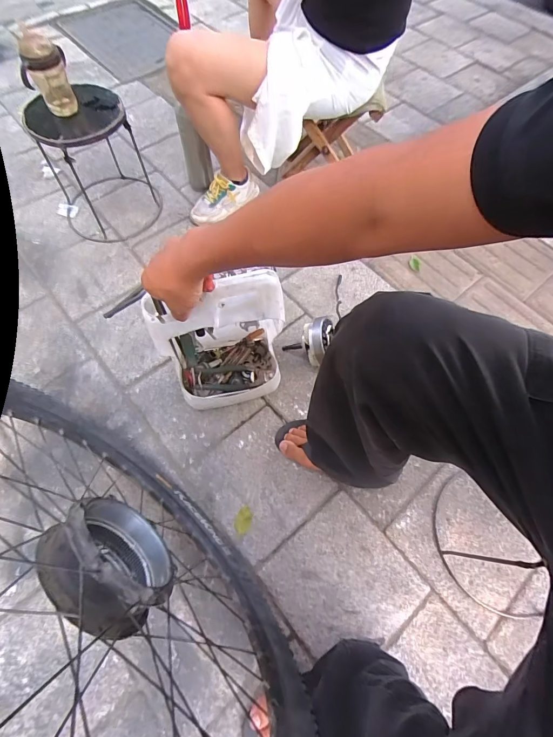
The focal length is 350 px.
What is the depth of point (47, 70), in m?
0.736
